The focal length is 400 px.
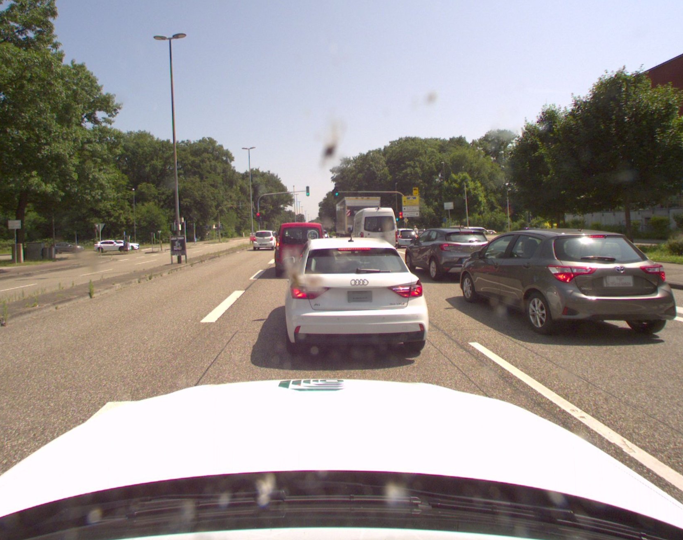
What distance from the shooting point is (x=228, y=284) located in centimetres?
1124

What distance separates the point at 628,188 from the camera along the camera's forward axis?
19.6m

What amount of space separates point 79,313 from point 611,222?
37363mm

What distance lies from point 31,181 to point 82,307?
24.8m

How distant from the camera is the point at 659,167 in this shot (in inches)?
694

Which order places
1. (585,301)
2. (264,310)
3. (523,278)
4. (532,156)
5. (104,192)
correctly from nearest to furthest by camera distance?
(585,301), (523,278), (264,310), (532,156), (104,192)

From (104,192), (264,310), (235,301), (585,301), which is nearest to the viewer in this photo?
(585,301)

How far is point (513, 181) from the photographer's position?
25465mm

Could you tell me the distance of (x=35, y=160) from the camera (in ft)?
67.4

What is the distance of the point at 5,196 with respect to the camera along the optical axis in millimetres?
33937

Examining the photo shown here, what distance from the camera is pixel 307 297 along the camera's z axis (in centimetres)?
465

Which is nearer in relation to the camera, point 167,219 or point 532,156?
point 532,156

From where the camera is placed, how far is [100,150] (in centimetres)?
3259

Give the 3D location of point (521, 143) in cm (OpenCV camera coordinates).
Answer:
(1095, -780, 2514)

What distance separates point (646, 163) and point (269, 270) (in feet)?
53.7

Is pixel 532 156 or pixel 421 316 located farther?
pixel 532 156

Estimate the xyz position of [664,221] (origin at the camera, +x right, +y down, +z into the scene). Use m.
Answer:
(19.51, -3.09, 26.15)

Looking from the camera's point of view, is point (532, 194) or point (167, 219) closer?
point (532, 194)

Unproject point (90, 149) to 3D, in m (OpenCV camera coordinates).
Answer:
(-21.39, -10.02, 31.24)

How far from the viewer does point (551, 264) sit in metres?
5.95

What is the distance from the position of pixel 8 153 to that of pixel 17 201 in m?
20.8

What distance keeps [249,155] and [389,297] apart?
3971cm

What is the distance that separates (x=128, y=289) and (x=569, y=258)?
9825mm
